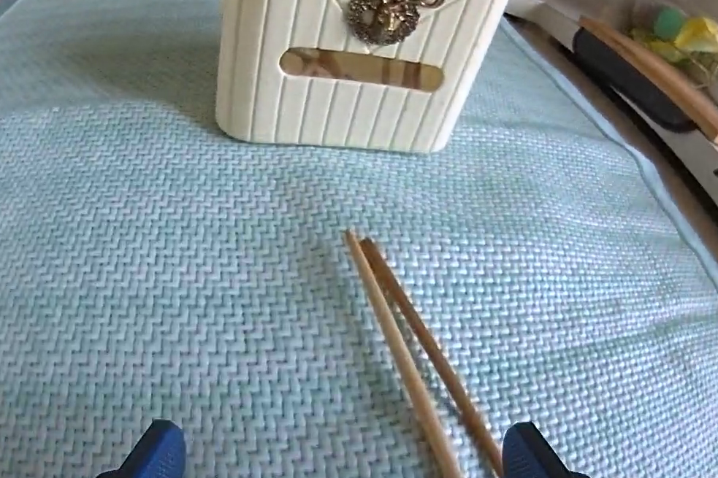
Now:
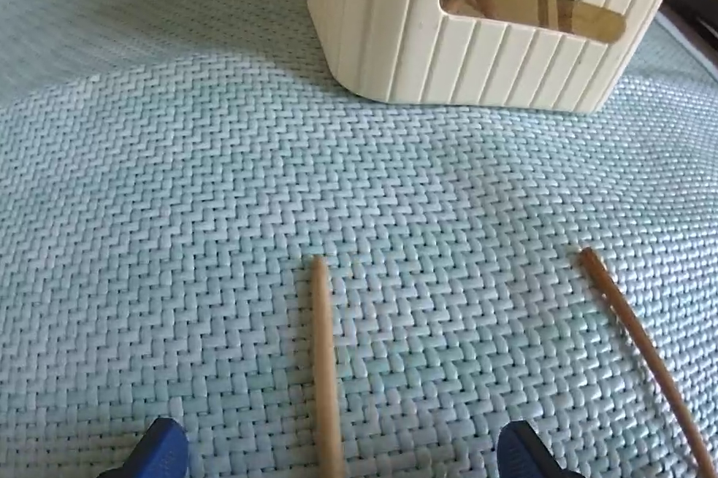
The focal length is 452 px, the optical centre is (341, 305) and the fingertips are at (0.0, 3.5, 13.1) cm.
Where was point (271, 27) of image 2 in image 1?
[188, 84]
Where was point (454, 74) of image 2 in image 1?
[298, 120]
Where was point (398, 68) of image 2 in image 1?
[254, 115]
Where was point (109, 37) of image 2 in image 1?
[72, 79]
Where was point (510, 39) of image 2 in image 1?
[339, 92]
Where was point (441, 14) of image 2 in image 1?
[282, 75]
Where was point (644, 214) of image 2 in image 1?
[454, 229]
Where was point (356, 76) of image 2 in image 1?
[227, 122]
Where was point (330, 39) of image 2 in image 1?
[217, 94]
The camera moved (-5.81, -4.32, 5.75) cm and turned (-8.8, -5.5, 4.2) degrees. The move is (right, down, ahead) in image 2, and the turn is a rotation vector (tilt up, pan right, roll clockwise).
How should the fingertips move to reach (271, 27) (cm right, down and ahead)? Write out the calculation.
In image 1: (188, 84)
Lens distortion: too large to triangulate
Depth by eye ≈ 20.4 cm
Right of the camera ≈ -3.7 cm
Down from the camera ≈ -14.7 cm
From the fingertips = (right, down, depth) − fingertips = (-3.7, -14.7, 20.4) − (0.0, 3.5, 13.1) = (-3.7, -18.2, 7.3) cm
If I closed now, would that point be between the fingertips? no
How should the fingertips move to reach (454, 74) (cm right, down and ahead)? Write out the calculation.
In image 1: (298, 120)
Lens distortion: too large to triangulate
Depth by eye ≈ 16.5 cm
Right of the camera ≈ 4.7 cm
Down from the camera ≈ -9.5 cm
From the fingertips = (right, down, depth) − fingertips = (4.7, -9.5, 16.5) − (0.0, 3.5, 13.1) = (4.7, -13.0, 3.4) cm
If I closed now, would that point be between the fingertips? no
